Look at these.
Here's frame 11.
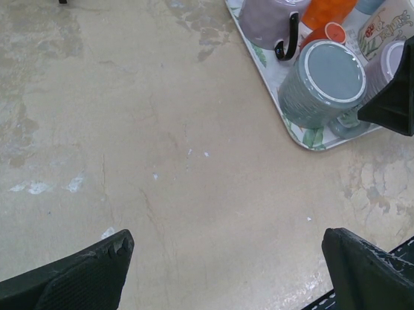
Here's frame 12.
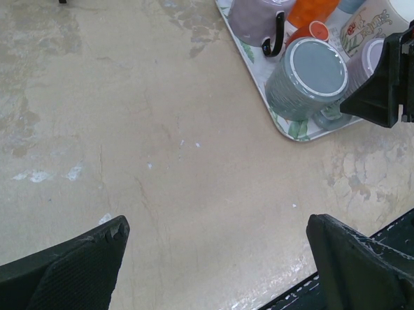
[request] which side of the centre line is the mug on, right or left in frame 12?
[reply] right
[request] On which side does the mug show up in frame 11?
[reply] right
